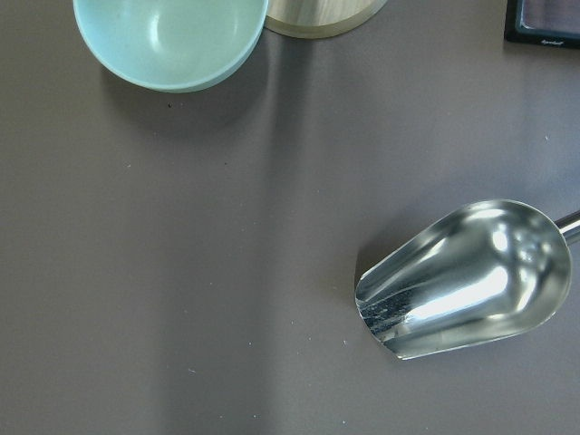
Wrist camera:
Operator: What's the distance to the metal scoop @ (467, 281) from the camera position in cm? Roughly is fine. Digits only.
Robot: 32
Operator: Say which is nearer to the lens: the spot at pixel (526, 315) or the spot at pixel (166, 105).
Robot: spot at pixel (526, 315)
Operator: Depth reading at the spot at pixel (314, 85) in cm? Roughly is fine. Digits only.
Robot: 37
